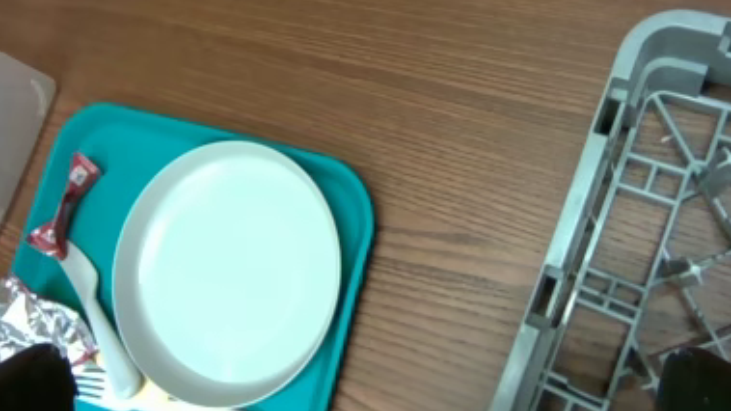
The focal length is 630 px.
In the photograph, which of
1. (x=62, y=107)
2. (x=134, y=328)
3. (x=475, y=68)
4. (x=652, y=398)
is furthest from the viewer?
(x=62, y=107)

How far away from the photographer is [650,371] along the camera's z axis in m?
0.36

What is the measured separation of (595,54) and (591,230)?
0.376 feet

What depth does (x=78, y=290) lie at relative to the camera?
50.1cm

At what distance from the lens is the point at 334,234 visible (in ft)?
1.39

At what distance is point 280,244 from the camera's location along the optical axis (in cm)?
45.0

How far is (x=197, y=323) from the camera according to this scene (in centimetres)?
46.5

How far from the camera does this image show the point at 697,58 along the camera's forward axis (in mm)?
308

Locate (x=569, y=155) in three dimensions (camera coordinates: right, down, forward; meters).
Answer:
(0.129, -0.032, 0.394)

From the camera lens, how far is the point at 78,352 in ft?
1.56

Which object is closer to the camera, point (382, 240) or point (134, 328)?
point (382, 240)

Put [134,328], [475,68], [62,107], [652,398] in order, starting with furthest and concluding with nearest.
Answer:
[62,107] > [134,328] > [475,68] > [652,398]

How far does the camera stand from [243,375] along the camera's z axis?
0.45 meters

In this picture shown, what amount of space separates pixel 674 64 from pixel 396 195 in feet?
0.63

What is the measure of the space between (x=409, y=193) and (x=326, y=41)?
13.7 centimetres

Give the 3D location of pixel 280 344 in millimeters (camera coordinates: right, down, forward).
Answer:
(-58, 94, 440)

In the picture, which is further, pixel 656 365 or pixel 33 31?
pixel 33 31

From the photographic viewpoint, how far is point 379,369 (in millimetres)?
419

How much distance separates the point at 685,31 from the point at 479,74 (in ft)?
0.50

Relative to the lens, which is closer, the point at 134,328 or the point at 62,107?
the point at 134,328

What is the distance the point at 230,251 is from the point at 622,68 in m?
0.30

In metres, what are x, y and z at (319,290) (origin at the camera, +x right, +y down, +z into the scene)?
(-0.031, 0.057, 0.434)

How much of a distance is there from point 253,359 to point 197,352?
46 mm
